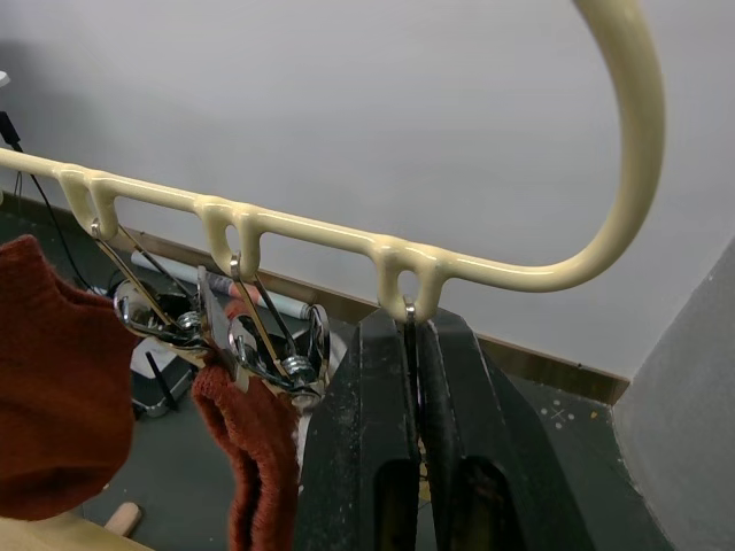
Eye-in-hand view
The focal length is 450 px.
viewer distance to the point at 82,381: 0.22 meters
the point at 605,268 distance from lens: 0.07 meters
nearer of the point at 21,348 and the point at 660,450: the point at 21,348
